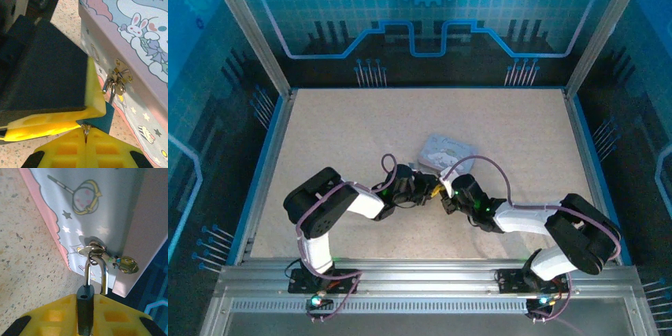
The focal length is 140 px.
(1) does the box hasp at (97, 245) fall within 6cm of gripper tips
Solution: Yes
